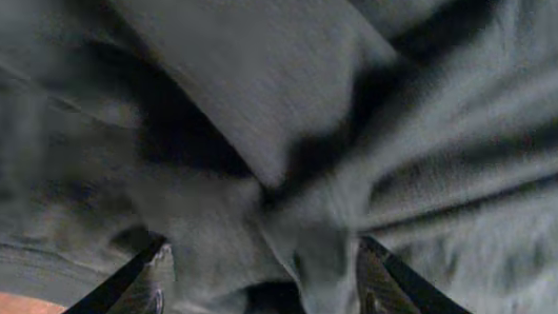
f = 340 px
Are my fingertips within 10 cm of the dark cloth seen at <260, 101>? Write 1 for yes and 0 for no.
1
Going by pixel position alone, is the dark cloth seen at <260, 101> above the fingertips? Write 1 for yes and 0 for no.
1
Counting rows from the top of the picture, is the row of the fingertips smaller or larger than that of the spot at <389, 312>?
smaller
